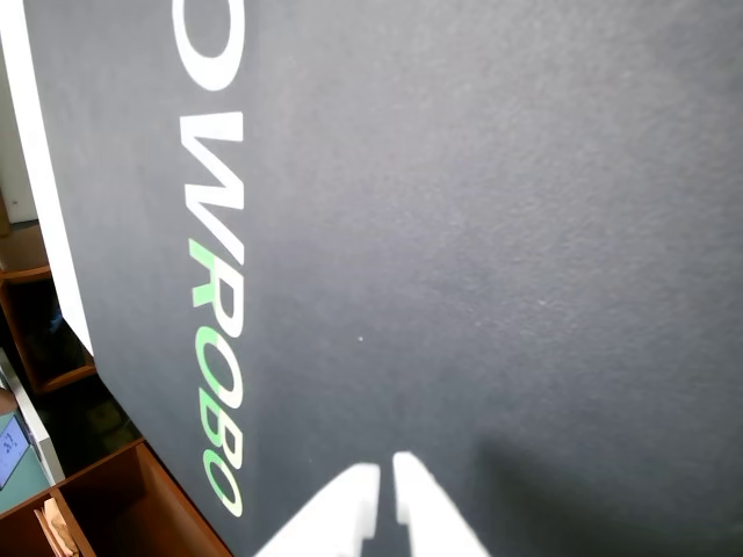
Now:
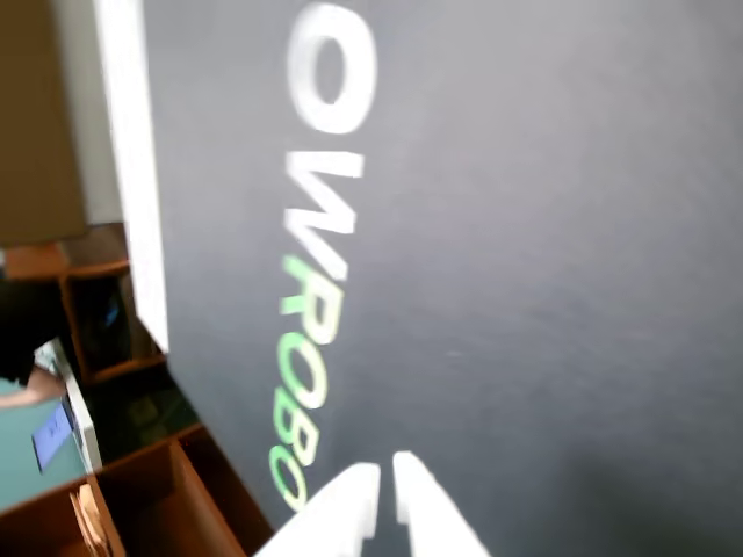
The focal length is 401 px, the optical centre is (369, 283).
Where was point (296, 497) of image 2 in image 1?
[233, 501]
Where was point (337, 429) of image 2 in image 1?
[260, 429]
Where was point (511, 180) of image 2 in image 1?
[393, 128]
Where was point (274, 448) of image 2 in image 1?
[206, 452]
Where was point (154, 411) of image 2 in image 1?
[117, 416]
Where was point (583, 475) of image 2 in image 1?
[500, 463]
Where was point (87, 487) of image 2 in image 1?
[52, 501]
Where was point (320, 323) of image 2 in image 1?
[230, 313]
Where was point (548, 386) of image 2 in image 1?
[455, 367]
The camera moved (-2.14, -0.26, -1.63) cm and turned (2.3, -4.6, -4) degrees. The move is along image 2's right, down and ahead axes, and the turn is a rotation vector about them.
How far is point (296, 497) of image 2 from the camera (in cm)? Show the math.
In image 1: (233, 501)
Lens distortion: small
Corrected for the turn = (233, 501) rotated by (-2.3, 4.6, 4) degrees = (250, 507)
Parallax in x = 250 - 296 = -46 px
Pixels from centre = 250 - 369 = -119 px
Depth = (focal length · move right - pixels from centre · move ahead) / parallax = (401 · (-2.14) - (-119) · (-1.63)) / (-46) = (-858.14 - 193.97) / (-46) = -1052.11 / (-46) = 22.9 cm
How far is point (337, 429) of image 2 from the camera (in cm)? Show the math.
In image 1: (260, 429)
Lens distortion: small
Corrected for the turn = (260, 429) rotated by (-2.3, 4.6, 4) degrees = (282, 438)
Parallax in x = 282 - 337 = -55 px
Pixels from centre = 282 - 369 = -87 px
Depth = (focal length · move right - pixels from centre · move ahead) / parallax = (401 · (-2.14) - (-87) · (-1.63)) / (-55) = (-858.14 - 141.81) / (-55) = -999.95 / (-55) = 18.2 cm
